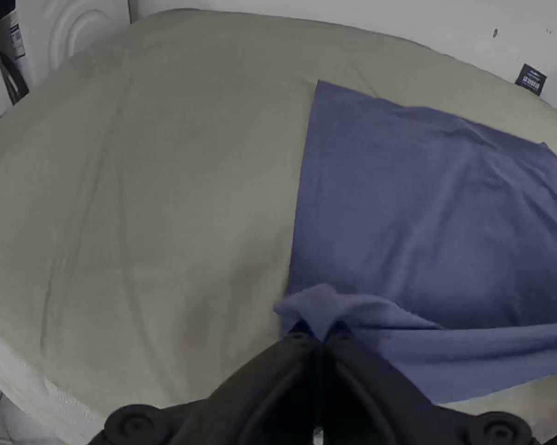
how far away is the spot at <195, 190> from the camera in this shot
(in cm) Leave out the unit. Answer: 25.2
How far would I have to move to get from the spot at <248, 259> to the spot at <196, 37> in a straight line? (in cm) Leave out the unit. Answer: 64.2
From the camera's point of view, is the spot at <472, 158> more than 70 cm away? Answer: No
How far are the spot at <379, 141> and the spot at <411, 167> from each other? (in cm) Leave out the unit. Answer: 5.6
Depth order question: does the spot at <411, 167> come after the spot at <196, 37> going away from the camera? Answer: No
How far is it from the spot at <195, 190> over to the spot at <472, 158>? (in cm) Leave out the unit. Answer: 37.7
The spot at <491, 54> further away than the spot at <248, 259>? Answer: Yes
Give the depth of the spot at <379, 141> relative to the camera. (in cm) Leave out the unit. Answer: 31.0
